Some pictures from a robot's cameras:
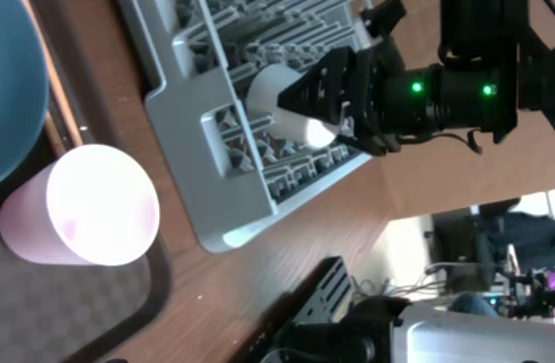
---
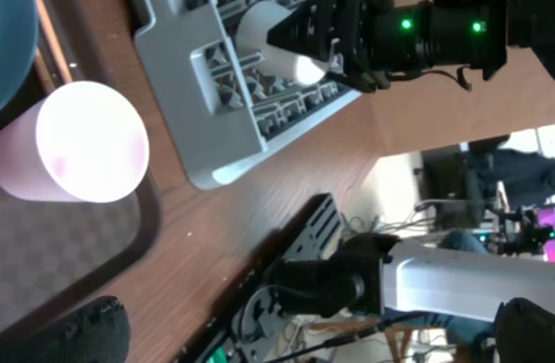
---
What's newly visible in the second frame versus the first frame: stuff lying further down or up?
down
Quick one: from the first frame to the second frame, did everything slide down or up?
up
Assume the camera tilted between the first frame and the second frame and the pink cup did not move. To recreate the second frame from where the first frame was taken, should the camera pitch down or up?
down
